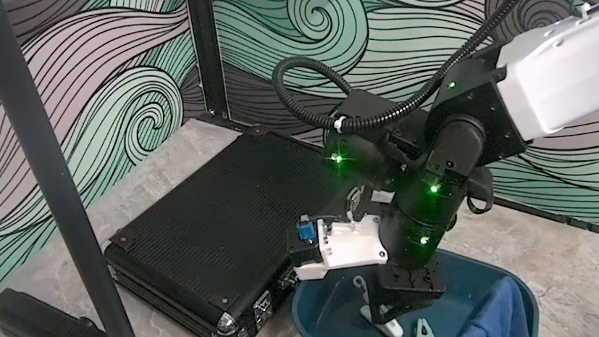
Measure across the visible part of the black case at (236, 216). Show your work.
Real size ≈ 28.5 cm
Edges: (163, 311), (296, 141)
Apparent size = √((296 − 163)² + (311 − 141)²) = 216 px
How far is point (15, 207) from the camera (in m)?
0.63
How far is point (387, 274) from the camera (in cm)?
44.9
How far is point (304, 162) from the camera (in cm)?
69.0
